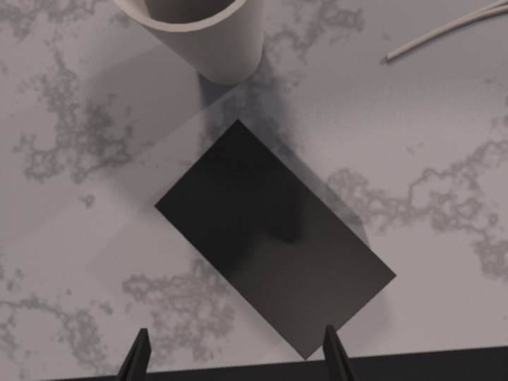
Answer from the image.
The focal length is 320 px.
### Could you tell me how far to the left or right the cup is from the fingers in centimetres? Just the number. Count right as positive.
-1.0

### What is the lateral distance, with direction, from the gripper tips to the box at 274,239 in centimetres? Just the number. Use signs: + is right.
+2.0

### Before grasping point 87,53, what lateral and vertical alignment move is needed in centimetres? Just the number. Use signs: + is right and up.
[-11.2, +8.6]

